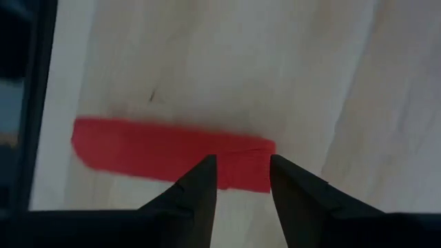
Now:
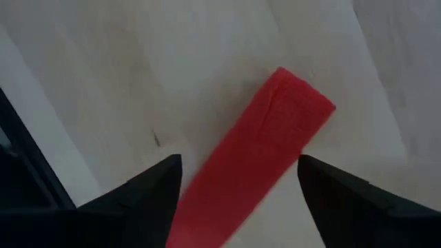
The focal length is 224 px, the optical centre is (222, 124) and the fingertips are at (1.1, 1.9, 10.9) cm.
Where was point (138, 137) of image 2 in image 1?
[141, 82]
